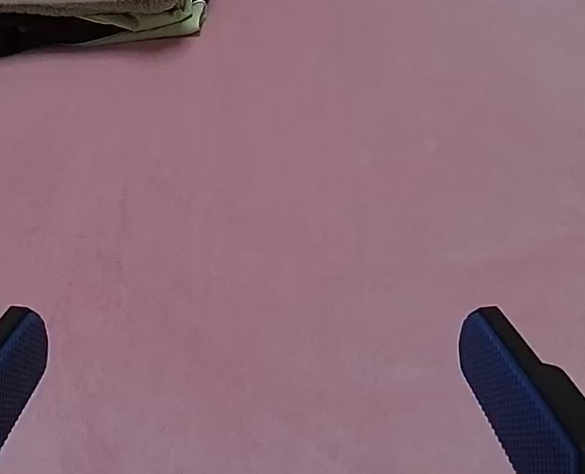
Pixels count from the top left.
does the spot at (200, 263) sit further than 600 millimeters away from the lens No.
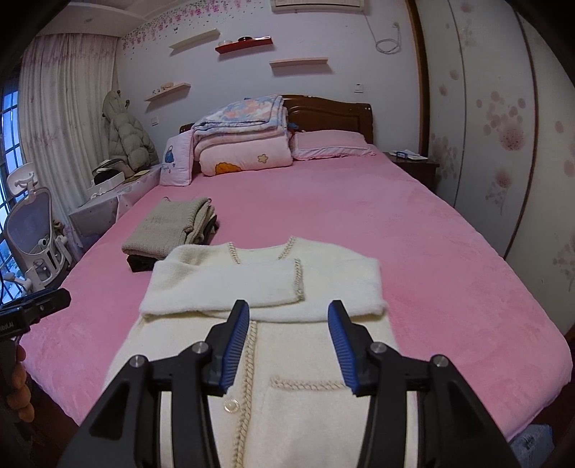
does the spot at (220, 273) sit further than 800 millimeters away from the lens No.
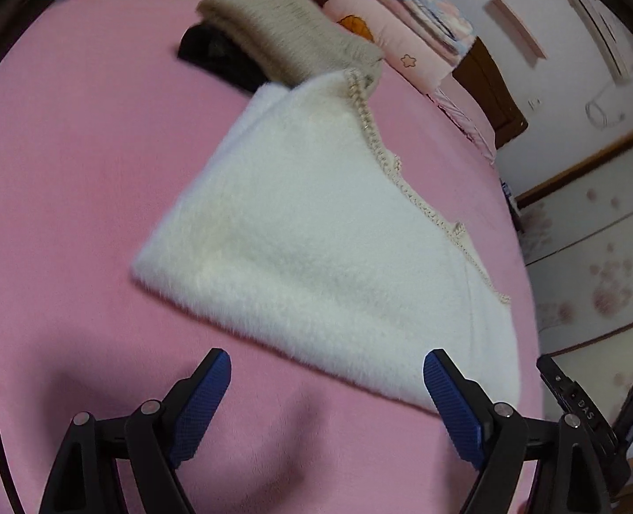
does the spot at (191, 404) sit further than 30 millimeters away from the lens Yes.
